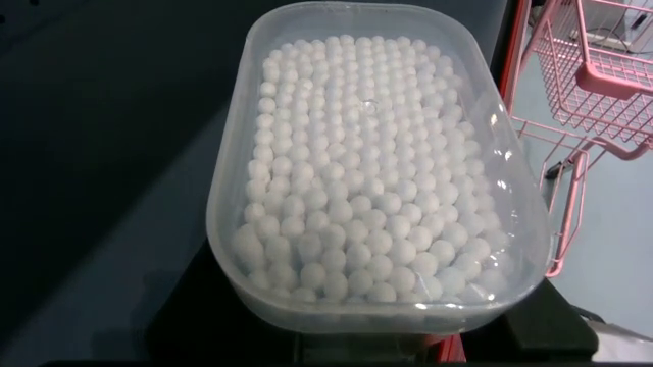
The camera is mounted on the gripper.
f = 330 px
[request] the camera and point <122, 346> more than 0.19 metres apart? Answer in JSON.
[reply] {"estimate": false}
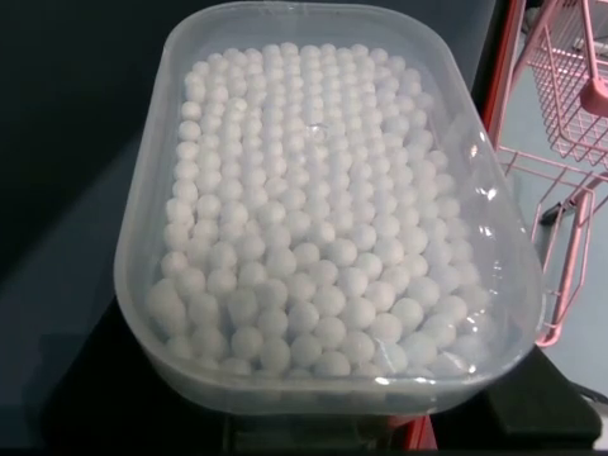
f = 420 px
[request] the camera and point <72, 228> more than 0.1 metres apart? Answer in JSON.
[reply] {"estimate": true}
